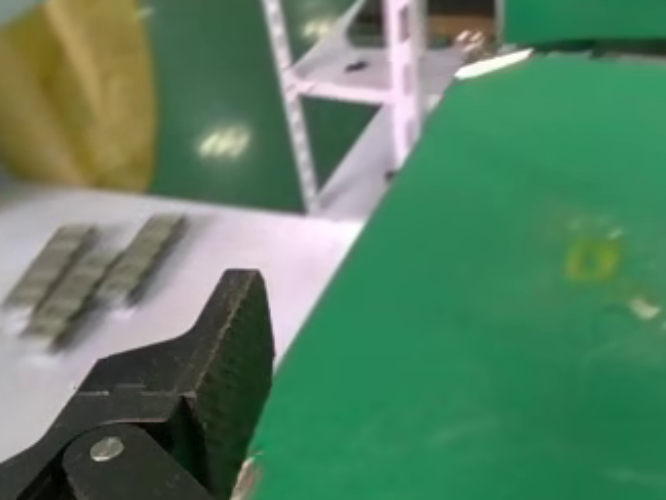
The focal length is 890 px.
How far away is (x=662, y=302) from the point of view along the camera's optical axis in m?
0.513

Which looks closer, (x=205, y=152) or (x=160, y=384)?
(x=160, y=384)

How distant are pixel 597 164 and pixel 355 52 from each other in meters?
1.139

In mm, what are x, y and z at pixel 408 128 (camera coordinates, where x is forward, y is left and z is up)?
(710, -63, 97)

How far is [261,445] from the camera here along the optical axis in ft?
1.549

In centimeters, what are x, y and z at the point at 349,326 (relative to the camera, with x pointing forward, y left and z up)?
(53.2, -1.2, -4.5)

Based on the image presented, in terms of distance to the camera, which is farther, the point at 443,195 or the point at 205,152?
the point at 205,152

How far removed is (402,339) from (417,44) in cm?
25.0

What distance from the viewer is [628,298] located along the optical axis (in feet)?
1.708

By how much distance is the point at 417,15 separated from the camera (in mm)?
648

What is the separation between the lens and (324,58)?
168.2 centimetres

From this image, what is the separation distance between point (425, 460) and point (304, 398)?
0.079 metres

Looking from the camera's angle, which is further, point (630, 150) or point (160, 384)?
point (630, 150)

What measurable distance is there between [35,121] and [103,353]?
264mm

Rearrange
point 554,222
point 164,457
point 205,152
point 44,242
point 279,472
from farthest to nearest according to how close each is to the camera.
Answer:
point 205,152, point 44,242, point 554,222, point 279,472, point 164,457

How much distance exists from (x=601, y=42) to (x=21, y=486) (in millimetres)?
1268

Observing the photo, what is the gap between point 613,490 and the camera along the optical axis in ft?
1.374

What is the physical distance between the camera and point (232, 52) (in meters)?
2.457

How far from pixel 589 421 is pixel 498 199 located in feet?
0.659

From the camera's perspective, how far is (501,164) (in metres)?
0.642

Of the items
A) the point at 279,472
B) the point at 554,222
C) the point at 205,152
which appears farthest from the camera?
the point at 205,152

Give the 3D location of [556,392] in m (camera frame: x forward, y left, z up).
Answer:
(0.472, -0.122, -0.077)

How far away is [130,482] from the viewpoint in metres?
0.107
